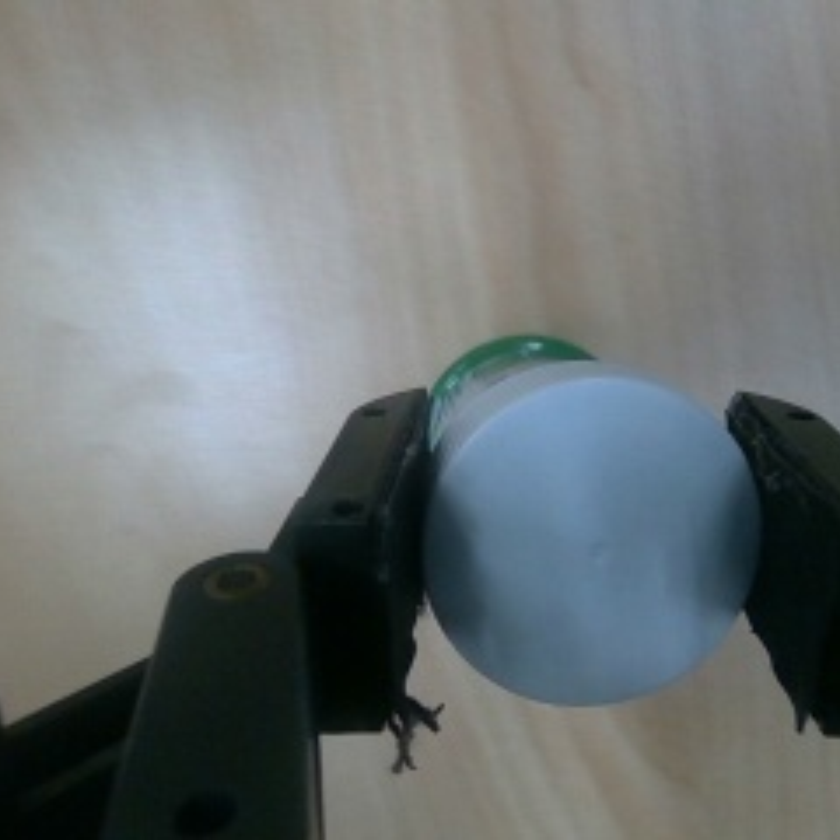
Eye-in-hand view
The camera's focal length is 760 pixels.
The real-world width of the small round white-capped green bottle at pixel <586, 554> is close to 38 mm.
